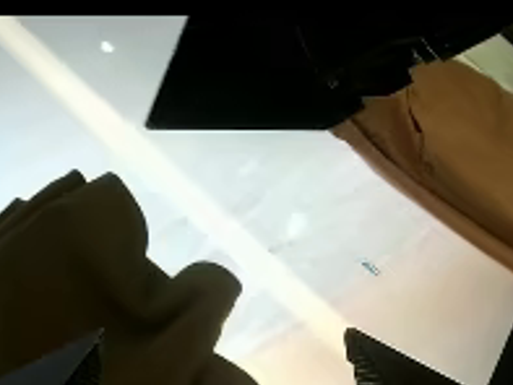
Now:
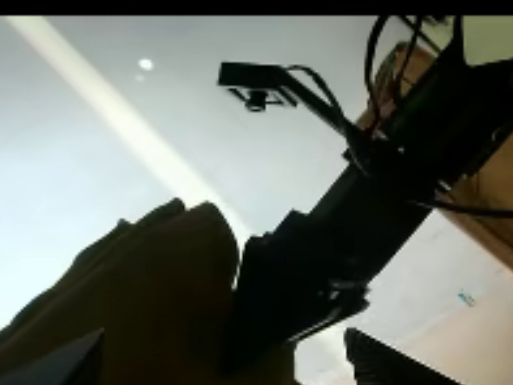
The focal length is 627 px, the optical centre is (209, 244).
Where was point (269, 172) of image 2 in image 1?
[193, 148]
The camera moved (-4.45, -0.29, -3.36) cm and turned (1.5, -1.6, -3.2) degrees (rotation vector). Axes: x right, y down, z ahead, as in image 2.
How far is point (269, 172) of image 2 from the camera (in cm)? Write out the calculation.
Match in image 1: (193, 148)
Lens distortion: small
Corrected for the turn = (193, 148) rotated by (-1.5, 1.6, 3.2) degrees = (215, 164)
Parallax in x = 215 - 269 = -54 px
Pixels from centre = 215 - 209 = 6 px
Depth = (focal length * move right - pixels from centre * move ahead) / parallax = (627 * (-4.45) - 6 * (-3.36)) / (-54) = (-2790.15 - (-20.16)) / (-54) = -2769.99 / (-54) = 51.3 cm
